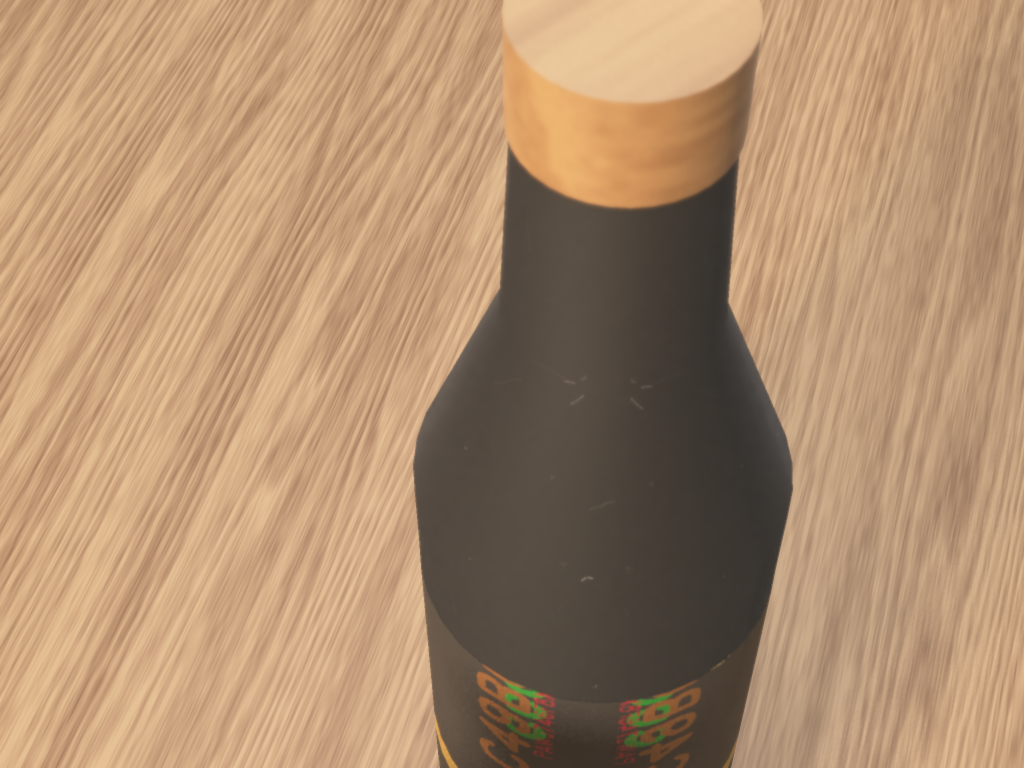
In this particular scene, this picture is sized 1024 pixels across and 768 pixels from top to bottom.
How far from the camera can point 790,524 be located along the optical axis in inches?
16.93

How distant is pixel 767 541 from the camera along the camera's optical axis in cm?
26.3

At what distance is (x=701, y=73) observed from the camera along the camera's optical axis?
0.636 ft

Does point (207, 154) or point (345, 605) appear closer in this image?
point (345, 605)

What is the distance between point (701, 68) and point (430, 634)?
13.7 centimetres

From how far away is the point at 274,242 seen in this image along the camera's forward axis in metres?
0.486

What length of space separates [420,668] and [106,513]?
3.57 inches

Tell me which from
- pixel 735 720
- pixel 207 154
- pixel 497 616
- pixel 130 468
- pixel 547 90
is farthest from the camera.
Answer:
pixel 207 154

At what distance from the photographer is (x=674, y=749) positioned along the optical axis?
0.972 feet

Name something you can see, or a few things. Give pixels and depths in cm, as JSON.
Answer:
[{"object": "bottle", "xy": [606, 411], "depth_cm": 23.5}]

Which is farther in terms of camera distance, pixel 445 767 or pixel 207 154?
pixel 207 154

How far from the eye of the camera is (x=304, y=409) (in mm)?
452

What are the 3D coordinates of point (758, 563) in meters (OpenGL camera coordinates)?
(0.037, -0.027, -0.263)

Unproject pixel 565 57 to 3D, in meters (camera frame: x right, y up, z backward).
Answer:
(0.006, 0.037, -0.196)

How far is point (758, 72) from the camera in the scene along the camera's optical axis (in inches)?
20.73

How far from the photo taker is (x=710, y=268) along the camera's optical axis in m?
0.221

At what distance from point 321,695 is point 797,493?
5.05 inches

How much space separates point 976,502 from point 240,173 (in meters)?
0.225
